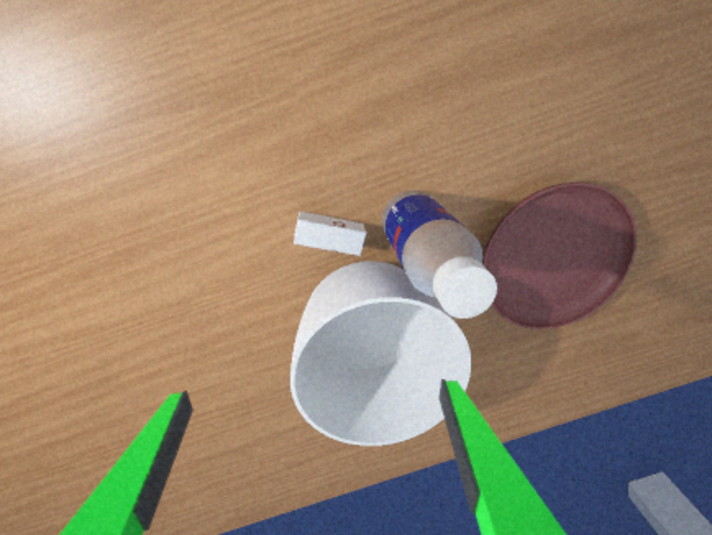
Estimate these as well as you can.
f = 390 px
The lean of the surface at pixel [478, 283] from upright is 90 deg.
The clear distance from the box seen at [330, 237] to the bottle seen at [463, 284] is 1.5 centimetres.
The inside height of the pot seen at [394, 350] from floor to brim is 7.3 centimetres.
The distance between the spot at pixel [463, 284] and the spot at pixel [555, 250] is 18.1 centimetres.
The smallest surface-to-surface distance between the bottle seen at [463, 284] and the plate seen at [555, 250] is 4.0 centimetres.
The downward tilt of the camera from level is 64 deg.
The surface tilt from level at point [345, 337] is 0 deg.
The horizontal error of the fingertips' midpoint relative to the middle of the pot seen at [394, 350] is 11.0 centimetres.
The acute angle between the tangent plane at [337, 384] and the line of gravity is 9 deg.
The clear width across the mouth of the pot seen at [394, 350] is 12.2 centimetres.
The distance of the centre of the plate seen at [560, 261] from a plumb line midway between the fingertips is 20.9 centimetres.
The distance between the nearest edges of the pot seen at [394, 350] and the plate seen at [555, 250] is 4.3 centimetres.
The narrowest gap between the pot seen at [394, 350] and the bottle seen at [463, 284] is 0.9 centimetres.
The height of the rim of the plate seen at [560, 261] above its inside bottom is 1.3 centimetres.
